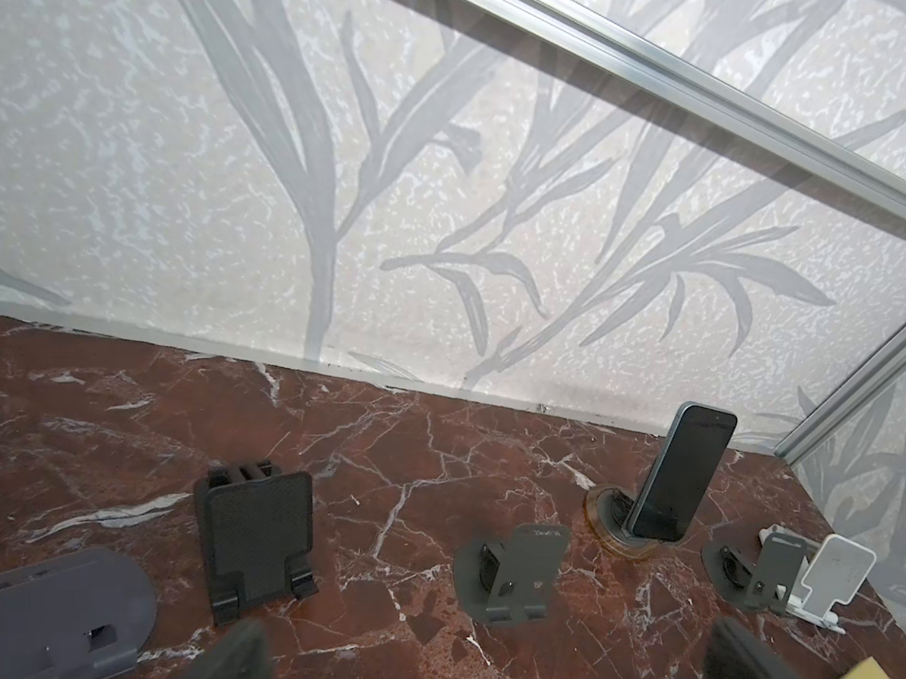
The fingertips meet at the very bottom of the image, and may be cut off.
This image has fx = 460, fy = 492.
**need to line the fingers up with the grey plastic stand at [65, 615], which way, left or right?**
The grey plastic stand at [65, 615] is positioned to the gripper's left.

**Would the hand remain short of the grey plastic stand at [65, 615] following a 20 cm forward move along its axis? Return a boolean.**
false

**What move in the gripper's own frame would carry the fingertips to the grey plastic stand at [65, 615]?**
In the end effector's own frame, reaching the grey plastic stand at [65, 615] takes a move of 23.8 cm left, 14.0 cm down and 12.1 cm forward.

